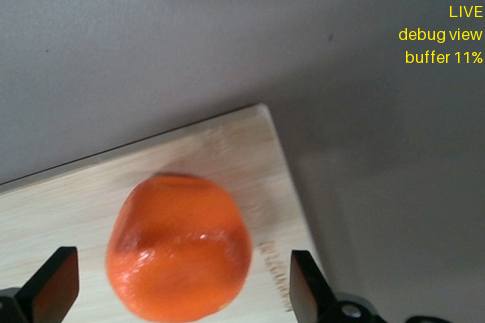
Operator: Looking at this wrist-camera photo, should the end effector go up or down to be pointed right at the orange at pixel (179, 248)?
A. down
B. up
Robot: B
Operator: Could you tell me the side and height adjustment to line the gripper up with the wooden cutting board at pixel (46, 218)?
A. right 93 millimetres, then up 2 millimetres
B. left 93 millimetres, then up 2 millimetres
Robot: B
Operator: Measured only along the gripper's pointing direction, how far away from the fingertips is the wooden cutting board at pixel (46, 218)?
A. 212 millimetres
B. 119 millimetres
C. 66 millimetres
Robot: C
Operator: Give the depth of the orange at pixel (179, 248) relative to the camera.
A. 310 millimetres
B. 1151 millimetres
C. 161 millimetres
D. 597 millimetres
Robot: C
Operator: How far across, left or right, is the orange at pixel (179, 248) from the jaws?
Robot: Left 2 millimetres
